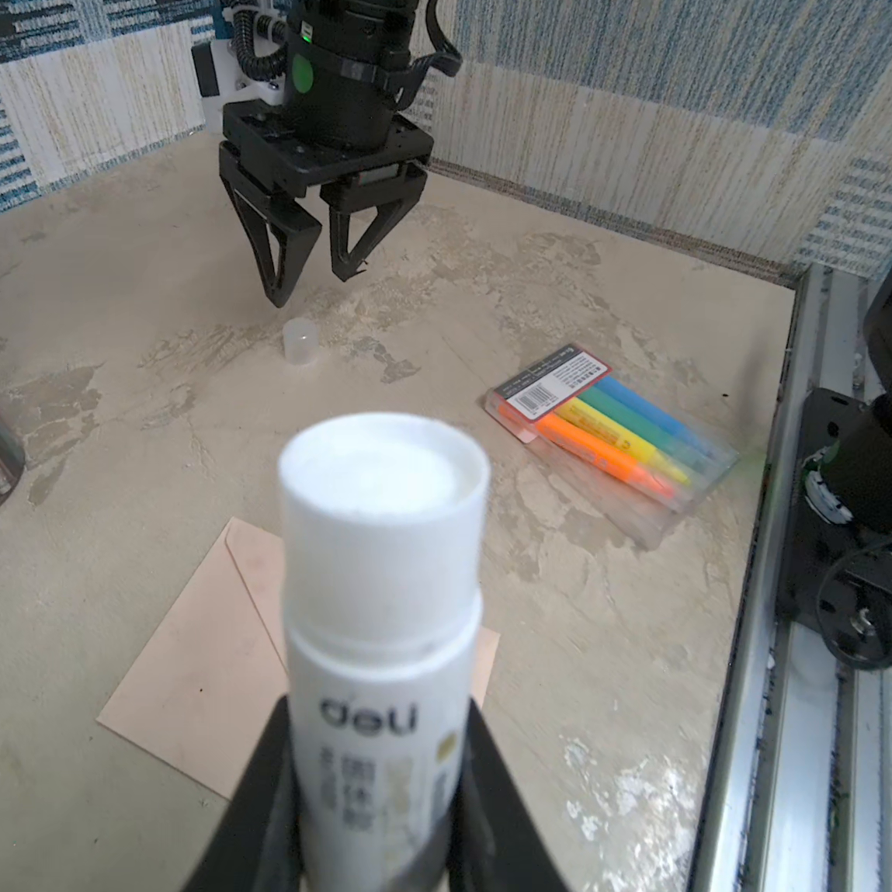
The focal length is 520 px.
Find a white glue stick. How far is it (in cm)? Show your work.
Position in the image: (369, 713)
Endpoints: (287, 661), (473, 661)
Apparent span = 473 - 287 = 186 px
Physical span: about 2.1 cm
Distance = focal length * physical span / apparent span = 520 * 2.1 / 186 = 5.9 cm
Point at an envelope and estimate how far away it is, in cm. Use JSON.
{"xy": [192, 700], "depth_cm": 24.4}
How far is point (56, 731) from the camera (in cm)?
23.4
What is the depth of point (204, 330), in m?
0.42
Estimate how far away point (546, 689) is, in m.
0.25
